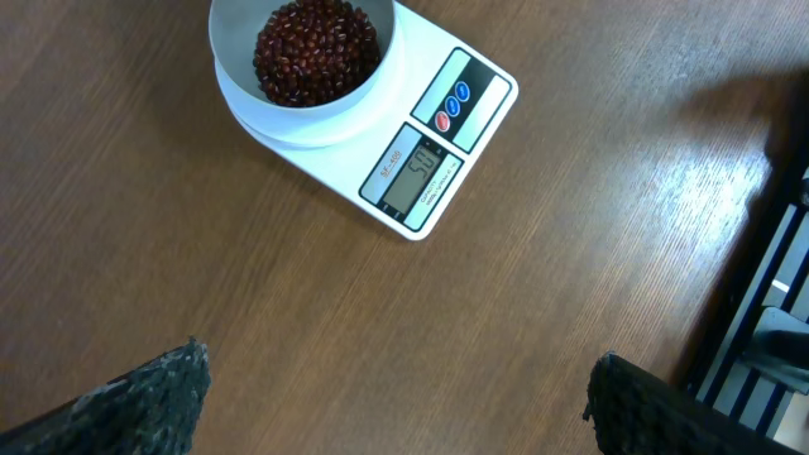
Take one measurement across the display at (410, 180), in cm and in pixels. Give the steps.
Actual span: about 5.1 cm
Endpoints: (393, 206), (430, 152)
Span in the image = sqrt((430 - 393)^2 + (206 - 152)^2) = 65 px
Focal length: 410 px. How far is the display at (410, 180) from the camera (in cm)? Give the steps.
Depth = focal length * actual span / span in the image = 410 * 5.1 / 65 = 32.2 cm
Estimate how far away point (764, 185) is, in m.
0.328
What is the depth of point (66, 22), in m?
0.356
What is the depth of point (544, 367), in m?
0.316
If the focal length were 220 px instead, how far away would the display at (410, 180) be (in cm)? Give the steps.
Depth = focal length * actual span / span in the image = 220 * 5.1 / 65 = 17.3 cm
